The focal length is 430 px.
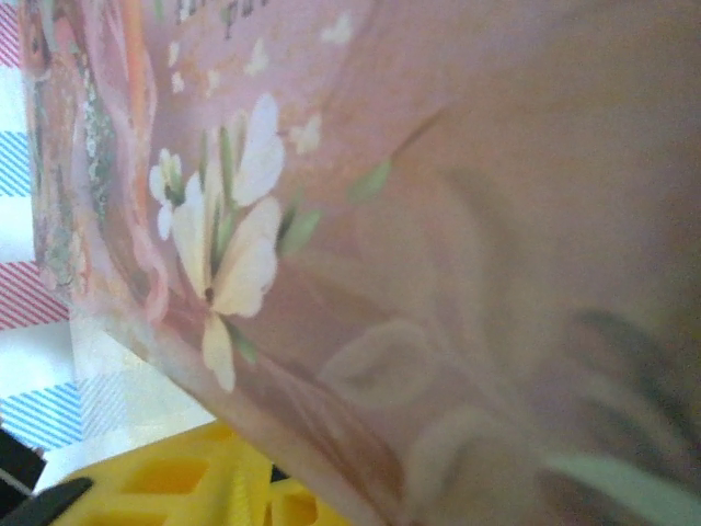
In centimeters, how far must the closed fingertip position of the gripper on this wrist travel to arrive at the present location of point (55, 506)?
5.4

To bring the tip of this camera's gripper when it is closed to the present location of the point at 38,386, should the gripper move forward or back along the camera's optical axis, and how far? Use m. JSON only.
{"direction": "forward", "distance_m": 0.487}

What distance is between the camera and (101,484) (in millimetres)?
61

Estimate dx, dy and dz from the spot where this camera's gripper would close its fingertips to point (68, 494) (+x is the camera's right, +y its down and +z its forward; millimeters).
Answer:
(-40, -3, -34)

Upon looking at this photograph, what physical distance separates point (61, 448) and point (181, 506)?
0.69 metres

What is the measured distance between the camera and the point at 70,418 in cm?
60.4

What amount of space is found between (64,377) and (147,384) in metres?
0.36

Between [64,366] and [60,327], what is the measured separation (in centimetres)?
5.6

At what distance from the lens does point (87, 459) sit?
0.55 meters

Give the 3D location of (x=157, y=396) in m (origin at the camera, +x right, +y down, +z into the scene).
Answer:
(-0.143, 0.100, 0.326)

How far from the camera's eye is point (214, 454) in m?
0.07

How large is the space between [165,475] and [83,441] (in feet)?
1.99

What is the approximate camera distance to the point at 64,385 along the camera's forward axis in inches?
23.62

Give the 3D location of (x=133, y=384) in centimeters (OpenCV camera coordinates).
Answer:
(-18.3, 10.3, 36.8)

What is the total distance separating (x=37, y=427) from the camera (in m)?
0.58

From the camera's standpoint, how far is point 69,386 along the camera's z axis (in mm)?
604

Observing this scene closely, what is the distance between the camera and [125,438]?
405 mm

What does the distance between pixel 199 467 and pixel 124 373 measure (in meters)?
0.37

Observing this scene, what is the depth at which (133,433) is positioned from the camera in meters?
0.39

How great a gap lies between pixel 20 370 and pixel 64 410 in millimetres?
80

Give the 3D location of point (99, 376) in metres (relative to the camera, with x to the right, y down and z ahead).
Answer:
(-0.264, 0.120, 0.457)

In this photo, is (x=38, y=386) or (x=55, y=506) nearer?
(x=55, y=506)
